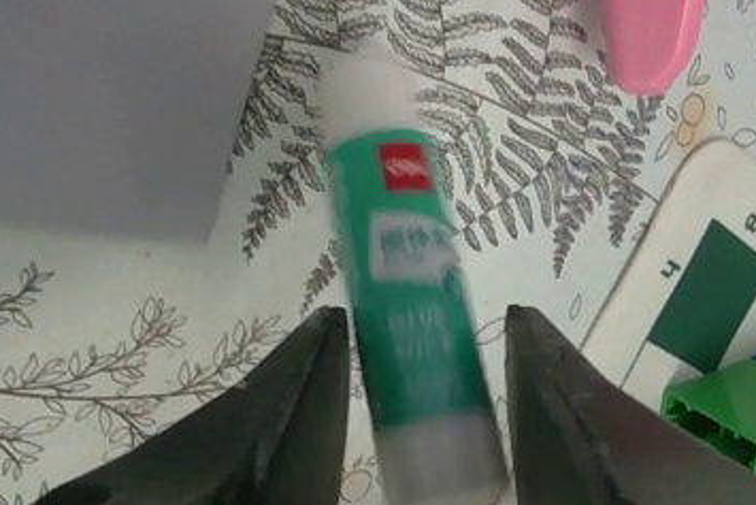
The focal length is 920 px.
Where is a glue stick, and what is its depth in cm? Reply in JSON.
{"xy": [441, 459], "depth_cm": 12.5}
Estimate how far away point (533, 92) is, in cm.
20.0
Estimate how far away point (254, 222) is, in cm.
17.2
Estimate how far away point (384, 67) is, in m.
0.17
